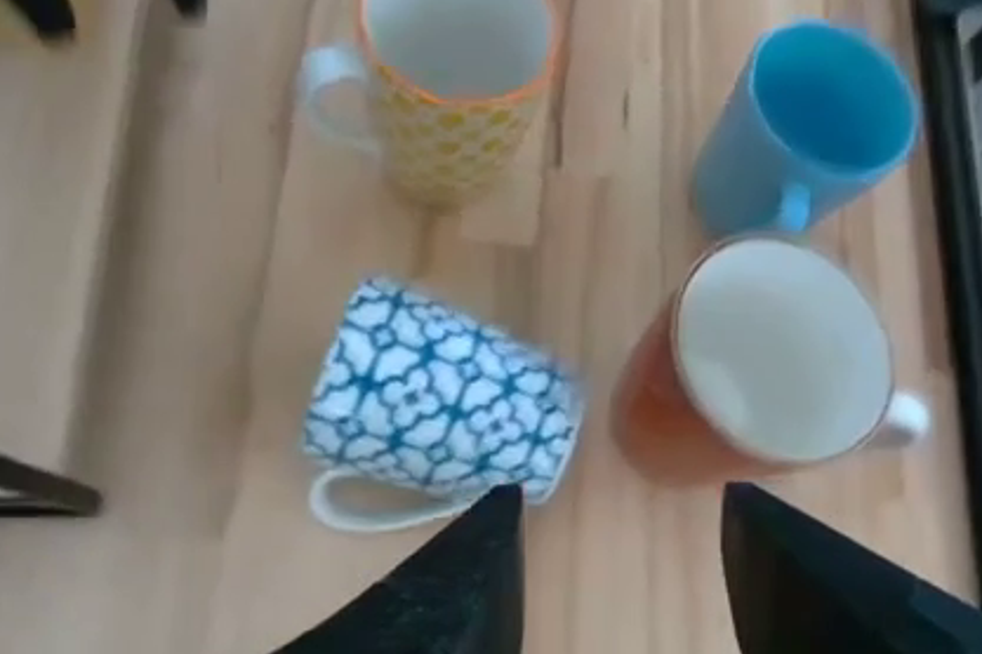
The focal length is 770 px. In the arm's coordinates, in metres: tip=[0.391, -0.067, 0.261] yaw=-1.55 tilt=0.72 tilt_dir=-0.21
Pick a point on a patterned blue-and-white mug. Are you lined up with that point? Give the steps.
Patterned blue-and-white mug: at (448, 410)
Going straight down, the gripper lands at: (478, 602)
Offset right in the image ≈ -0.022 m
Offset up in the image ≈ 0.067 m
Image right, in the arm's axes = (cos(yaw), sin(yaw)) = (cos(-1.55), sin(-1.55)) = (0.021, -1.000)
Image up, in the arm's axes = (-sin(yaw), cos(yaw)) = (1.000, 0.021)
Move = offset right × image right + offset up × image up = -0.022 × (0.021, -1.000) + 0.067 × (1.000, 0.021) = (0.067, 0.023) m
New position = tip + move = (0.391, -0.067) + (0.067, 0.023) = (0.458, -0.044) m
Length of the move = √(0.067² + 0.023²) = 0.071 m
Lined up (within 0.02 m)? 0.071 ≥ 0.02, so no
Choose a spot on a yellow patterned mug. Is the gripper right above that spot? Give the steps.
Yellow patterned mug: at (453, 59)
Going straight down, the gripper lands at: (478, 602)
Offset right in the image ≈ -0.029 m
Offset up in the image ≈ 0.232 m
Image right, in the arm's axes = (cos(yaw), sin(yaw)) = (cos(-1.55), sin(-1.55)) = (0.021, -1.000)
Image up, in the arm's axes = (-sin(yaw), cos(yaw)) = (1.000, 0.021)
Move = offset right × image right + offset up × image up = -0.029 × (0.021, -1.000) + 0.232 × (1.000, 0.021) = (0.231, 0.034) m
New position = tip + move = (0.391, -0.067) + (0.231, 0.034) = (0.622, -0.033) m
Length of the move = √(0.231² + 0.034²) = 0.233 m
Lined up (within 0.02 m)? 0.233 ≥ 0.02, so no
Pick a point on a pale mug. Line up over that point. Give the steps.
Pale mug: at (757, 391)
Going straight down, the gripper lands at: (478, 602)
Offset right in the image ≈ 0.093 m
Offset up in the image ≈ 0.073 m
Image right, in the arm's axes = (cos(yaw), sin(yaw)) = (cos(-1.55), sin(-1.55)) = (0.021, -1.000)
Image up, in the arm's axes = (-sin(yaw), cos(yaw)) = (1.000, 0.021)
Move = offset right × image right + offset up × image up = 0.093 × (0.021, -1.000) + 0.073 × (1.000, 0.021) = (0.075, -0.091) m
New position = tip + move = (0.391, -0.067) + (0.075, -0.091) = (0.466, -0.158) m
Length of the move = √(0.075² + (-0.091)²) = 0.118 m
Lined up before moving (within 0.02 m)? 0.118 ≥ 0.02, so no
